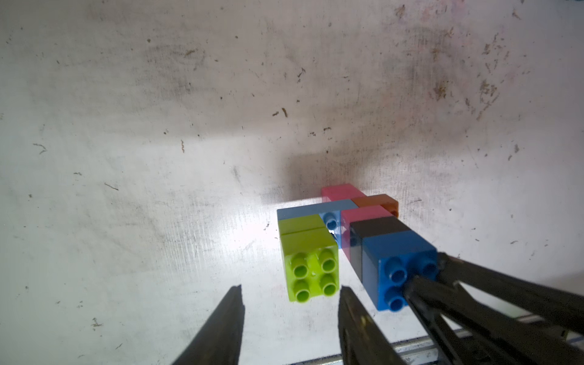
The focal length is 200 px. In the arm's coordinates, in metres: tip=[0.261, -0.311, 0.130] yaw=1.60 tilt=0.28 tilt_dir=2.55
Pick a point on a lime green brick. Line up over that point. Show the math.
Lime green brick: at (311, 253)
Spot straight below the gripper: (284, 265)
Error right in the image: about 0.016 m
Error up in the image: about 0.006 m
Image right, in the arm's axes = (cos(yaw), sin(yaw)) = (cos(1.60), sin(1.60)) = (-0.029, 1.000)
Image up, in the arm's axes = (-sin(yaw), cos(yaw)) = (-1.000, -0.029)
Move = error right * image right + error up * image up = 0.016 * (-0.029, 1.000) + 0.006 * (-1.000, -0.029) = (-0.006, 0.016) m
Target = tip + move = (0.261, -0.311) + (-0.006, 0.016) = (0.255, -0.295) m
Distance to move = sqrt((-0.006)^2 + 0.016^2) = 0.017 m
Lined up before the move (within 0.02 m)? 0.017 < 0.02, so yes
